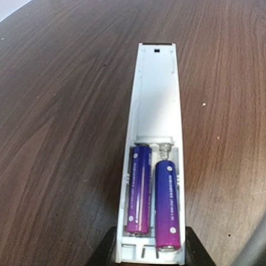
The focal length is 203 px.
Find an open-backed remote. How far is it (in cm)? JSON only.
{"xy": [156, 94], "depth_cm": 12.0}
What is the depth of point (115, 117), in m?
0.148
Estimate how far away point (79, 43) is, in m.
0.226
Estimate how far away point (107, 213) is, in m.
0.108
